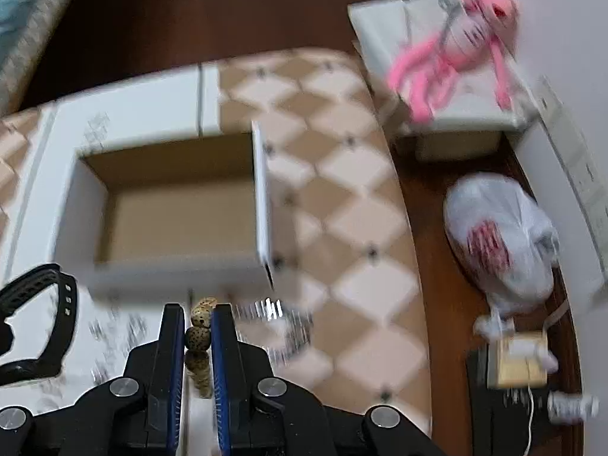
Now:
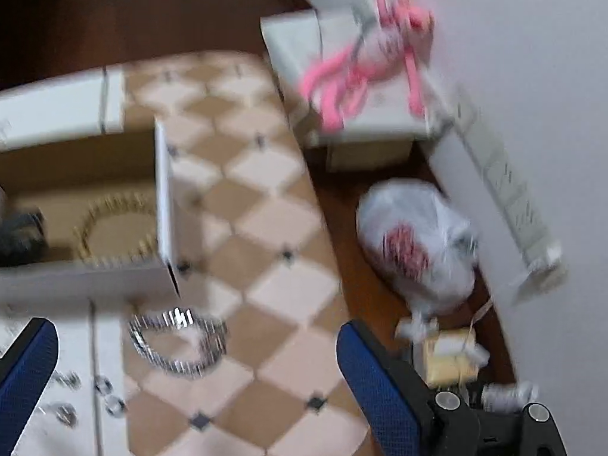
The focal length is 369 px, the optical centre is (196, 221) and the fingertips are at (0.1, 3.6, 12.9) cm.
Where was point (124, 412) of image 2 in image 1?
[212, 392]
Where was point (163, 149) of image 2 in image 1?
[260, 151]
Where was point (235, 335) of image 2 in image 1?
[319, 328]
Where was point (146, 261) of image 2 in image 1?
[243, 257]
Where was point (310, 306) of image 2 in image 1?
[390, 304]
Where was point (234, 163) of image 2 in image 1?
[326, 161]
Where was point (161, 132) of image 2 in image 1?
[257, 135]
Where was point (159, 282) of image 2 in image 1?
[254, 275]
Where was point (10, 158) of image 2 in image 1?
[113, 158]
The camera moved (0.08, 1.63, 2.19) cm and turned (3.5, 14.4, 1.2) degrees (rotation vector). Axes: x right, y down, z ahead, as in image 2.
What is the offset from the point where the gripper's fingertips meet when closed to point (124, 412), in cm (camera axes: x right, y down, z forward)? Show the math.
Match in image 1: (212, 392)
Lens distortion: too large to triangulate
Depth ≈ 23.9 cm
Right of the camera ≈ -5.2 cm
Down from the camera ≈ 13.9 cm
From the fingertips = (right, down, depth) - fingertips = (-5.2, 13.9, 23.9) - (0.1, 3.6, 12.9) = (-5.3, 10.3, 11.0) cm
Between the fingers? no
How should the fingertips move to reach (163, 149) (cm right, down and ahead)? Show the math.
Match in image 1: (260, 151)
Lens distortion: small
Without the rotation = (260, 151) rotated by (-3.5, -14.4, -1.2) degrees = (165, 175)
Parallax in y = 175 - 149 = 26 px
Pixels from centre = 175 - 221 = -46 px
Depth = (focal length × move down - pixels from centre × move ahead) / parallax = (369 × 1.63 - (-46) × 2.19) / 26 = (601.47 - (-100.74)) / 26 = 702.21 / 26 = 27.0 cm
Right of the camera = (x - centre x) × depth / focal length = (163 - 196) × 27.0 / 369 = -2.4 cm
Down from the camera = (y - centre y) × depth / focal length = (149 - 221) × 27.0 / 369 = -5.3 cm
From the fingertips = (right, down, depth) - fingertips = (-2.4, -5.3, 27.0) - (0.1, 3.6, 12.9) = (-2.5, -8.9, 14.1) cm
Between the fingers? no
